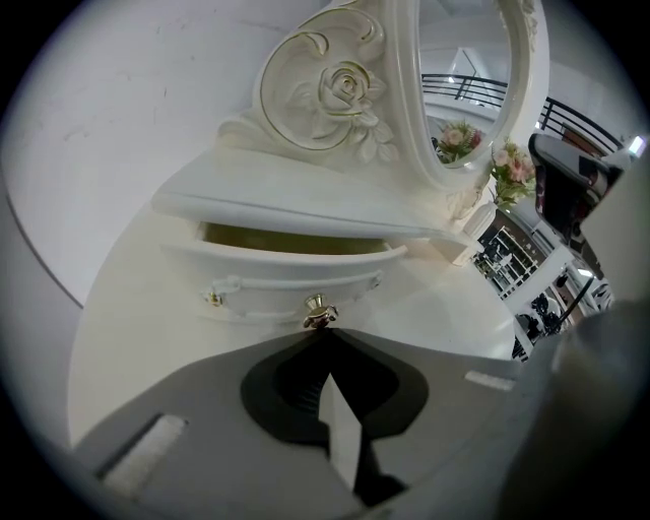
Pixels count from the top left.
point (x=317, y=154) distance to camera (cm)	17
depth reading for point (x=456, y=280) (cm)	32
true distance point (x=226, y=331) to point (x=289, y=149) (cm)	20
